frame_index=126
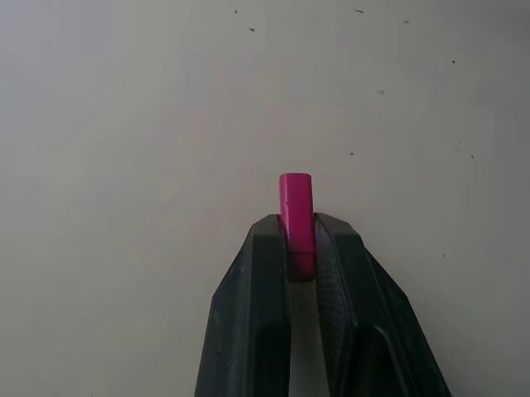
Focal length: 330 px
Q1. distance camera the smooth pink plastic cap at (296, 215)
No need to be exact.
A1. Approximately 0.09 m.

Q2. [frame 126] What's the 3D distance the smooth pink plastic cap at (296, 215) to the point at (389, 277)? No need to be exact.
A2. Roughly 0.03 m.

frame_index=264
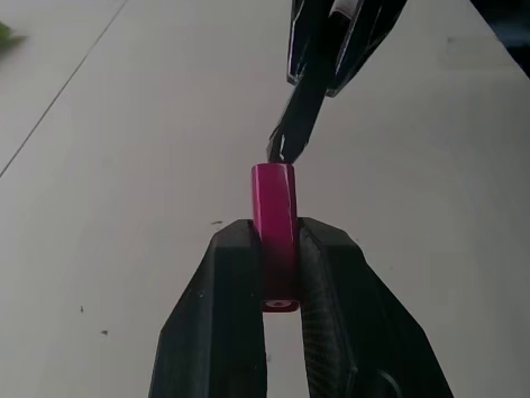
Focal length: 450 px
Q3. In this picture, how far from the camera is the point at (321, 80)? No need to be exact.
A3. Looks like 0.13 m.

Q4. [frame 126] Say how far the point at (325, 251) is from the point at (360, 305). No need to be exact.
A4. Around 0.02 m, point to point.

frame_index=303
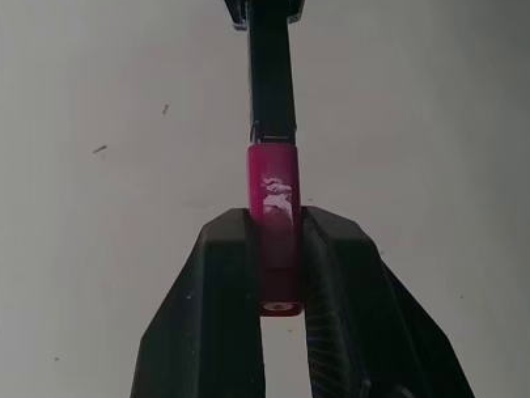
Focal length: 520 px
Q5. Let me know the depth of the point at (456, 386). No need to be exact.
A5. About 0.06 m from the camera.

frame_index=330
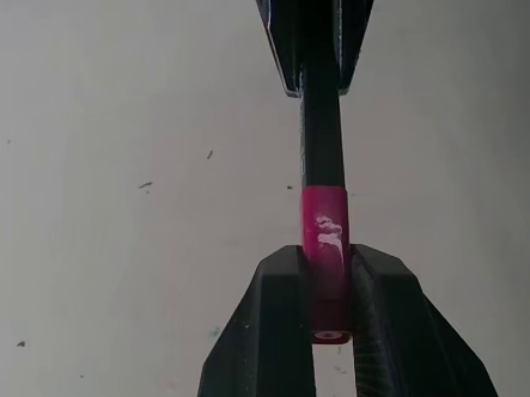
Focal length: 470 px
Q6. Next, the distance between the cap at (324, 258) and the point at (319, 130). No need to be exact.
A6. Just about 0.03 m.

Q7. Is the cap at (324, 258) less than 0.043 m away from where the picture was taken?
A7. no

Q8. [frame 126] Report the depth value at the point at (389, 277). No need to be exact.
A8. 0.07 m, roughly.

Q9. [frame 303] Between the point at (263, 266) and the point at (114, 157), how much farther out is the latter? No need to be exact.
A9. Something like 0.12 m.

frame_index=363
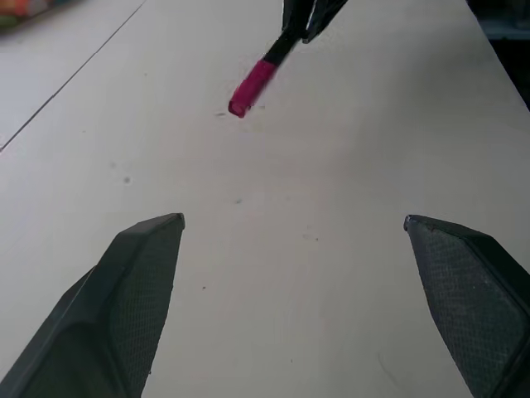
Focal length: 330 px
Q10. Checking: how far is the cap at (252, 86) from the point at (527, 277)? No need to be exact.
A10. Looks like 0.14 m.

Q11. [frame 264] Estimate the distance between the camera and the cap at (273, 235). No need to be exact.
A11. About 0.09 m from the camera.

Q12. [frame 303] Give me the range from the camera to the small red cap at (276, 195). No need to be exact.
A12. Around 0.10 m.

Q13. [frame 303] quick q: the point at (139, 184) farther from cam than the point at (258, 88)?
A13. yes

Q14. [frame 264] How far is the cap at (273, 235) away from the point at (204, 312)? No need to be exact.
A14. About 0.03 m, straight-line.

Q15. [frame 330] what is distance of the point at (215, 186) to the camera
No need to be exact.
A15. Estimated at 0.21 m.

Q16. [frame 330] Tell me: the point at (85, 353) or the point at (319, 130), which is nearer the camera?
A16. That would be the point at (319, 130).

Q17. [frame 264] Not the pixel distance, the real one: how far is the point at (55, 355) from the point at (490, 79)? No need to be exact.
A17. Just about 0.34 m.

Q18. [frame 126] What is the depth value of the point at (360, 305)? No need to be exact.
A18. Estimated at 0.06 m.

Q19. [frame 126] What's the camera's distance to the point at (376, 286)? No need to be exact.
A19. The camera is 0.07 m from the point at (376, 286).

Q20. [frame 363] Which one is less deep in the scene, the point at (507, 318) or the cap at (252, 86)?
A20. The closer one is the point at (507, 318).

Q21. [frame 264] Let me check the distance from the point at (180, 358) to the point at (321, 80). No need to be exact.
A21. It comes to 0.10 m.

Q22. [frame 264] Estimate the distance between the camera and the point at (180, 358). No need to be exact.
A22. About 0.06 m from the camera.

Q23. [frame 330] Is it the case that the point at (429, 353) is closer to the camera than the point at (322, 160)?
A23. yes

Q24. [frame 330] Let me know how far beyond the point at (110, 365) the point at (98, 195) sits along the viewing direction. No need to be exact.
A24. The point at (98, 195) sits 0.06 m further back.

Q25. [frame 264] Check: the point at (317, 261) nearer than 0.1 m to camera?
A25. yes

